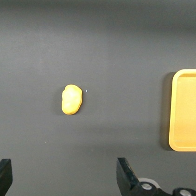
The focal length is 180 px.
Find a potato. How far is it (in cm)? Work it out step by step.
Pixel: (72, 100)
Edges: (71, 114), (72, 84)
Size in the image = sqrt((72 - 71)**2 + (114 - 84)**2) = 30 px
Real size ~ 9.3 cm
Distance from the camera = focal length * real size / size in the image = 180 * 9.3 / 30 = 55.8 cm
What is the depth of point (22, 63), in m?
0.581
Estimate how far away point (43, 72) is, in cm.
58.4
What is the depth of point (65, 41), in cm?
57.1
